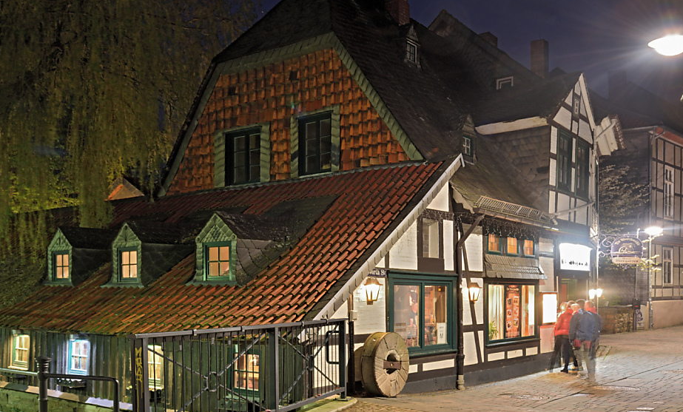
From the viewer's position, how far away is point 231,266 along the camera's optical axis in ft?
42.1

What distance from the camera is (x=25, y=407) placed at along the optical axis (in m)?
15.9

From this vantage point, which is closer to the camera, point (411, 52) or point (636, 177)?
point (411, 52)

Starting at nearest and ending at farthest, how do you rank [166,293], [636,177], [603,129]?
1. [166,293]
2. [603,129]
3. [636,177]

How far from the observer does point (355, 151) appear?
14905 millimetres

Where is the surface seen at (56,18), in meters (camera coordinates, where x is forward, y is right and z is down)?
(15.52, -6.30, -4.14)

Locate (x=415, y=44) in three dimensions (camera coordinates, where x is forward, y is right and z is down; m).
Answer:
(18.60, 1.97, -4.30)

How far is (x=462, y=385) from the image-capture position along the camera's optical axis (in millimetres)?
14007

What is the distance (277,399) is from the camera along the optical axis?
922 cm

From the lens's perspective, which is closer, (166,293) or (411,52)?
(166,293)

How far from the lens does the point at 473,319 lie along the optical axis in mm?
14872

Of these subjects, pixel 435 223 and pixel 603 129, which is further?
pixel 603 129

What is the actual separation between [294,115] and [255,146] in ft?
4.78

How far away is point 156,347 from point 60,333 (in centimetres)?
263

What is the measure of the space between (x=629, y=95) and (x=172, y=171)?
1067 inches

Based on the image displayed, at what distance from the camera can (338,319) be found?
10.7 meters

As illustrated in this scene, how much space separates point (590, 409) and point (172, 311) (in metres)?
7.34

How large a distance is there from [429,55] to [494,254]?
799 cm

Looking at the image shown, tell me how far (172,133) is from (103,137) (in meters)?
3.61

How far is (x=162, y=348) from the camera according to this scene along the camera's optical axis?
26.1 feet

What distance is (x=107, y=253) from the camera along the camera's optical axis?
16665 millimetres

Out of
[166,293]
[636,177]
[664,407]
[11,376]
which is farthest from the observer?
[636,177]

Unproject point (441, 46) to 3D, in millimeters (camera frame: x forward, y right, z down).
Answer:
(22732, 3243, -5189)
